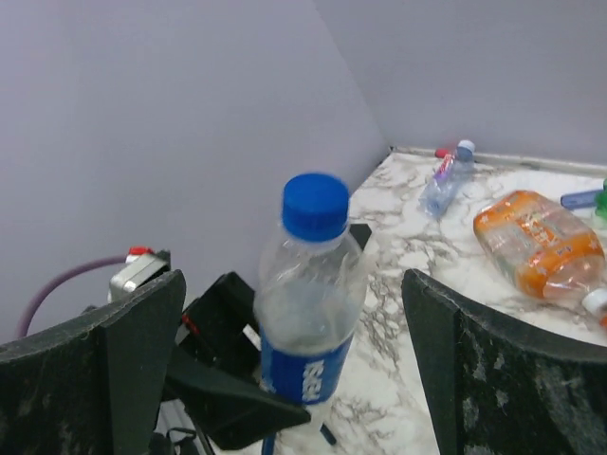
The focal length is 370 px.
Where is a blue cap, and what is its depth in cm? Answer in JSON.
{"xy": [315, 198], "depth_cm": 16.8}
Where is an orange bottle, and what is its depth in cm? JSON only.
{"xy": [541, 245], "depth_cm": 46.8}
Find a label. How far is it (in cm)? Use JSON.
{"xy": [304, 379], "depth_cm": 23.0}
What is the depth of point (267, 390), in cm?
26.5
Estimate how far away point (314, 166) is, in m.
0.866
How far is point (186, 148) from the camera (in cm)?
70.2
